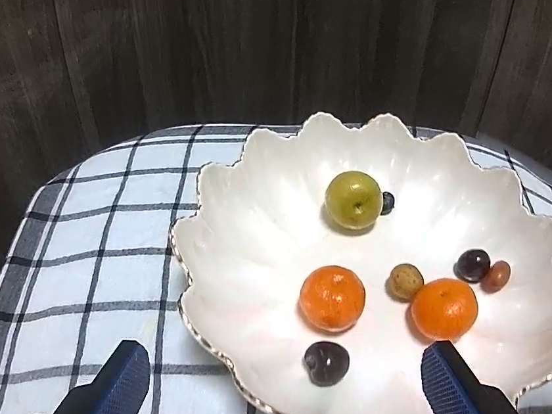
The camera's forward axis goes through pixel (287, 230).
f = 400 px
What are the coordinates, in inches, of the blueberry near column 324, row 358 in a camera-centered frame with axes x right, y up, z backward?
1.0, -2.9, -9.4
